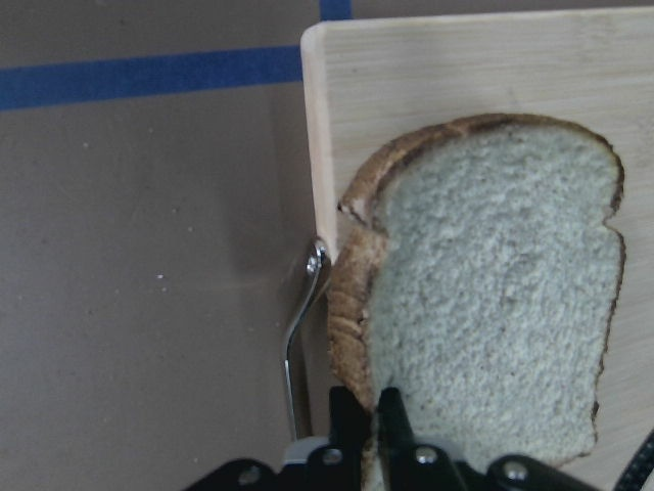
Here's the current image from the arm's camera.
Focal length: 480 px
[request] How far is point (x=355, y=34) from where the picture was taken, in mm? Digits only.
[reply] 132
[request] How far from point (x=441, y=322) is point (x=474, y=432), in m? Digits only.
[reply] 0.047
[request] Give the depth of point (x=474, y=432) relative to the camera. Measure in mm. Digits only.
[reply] 164
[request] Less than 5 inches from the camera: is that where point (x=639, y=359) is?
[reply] No.
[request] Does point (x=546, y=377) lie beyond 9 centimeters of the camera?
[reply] Yes.
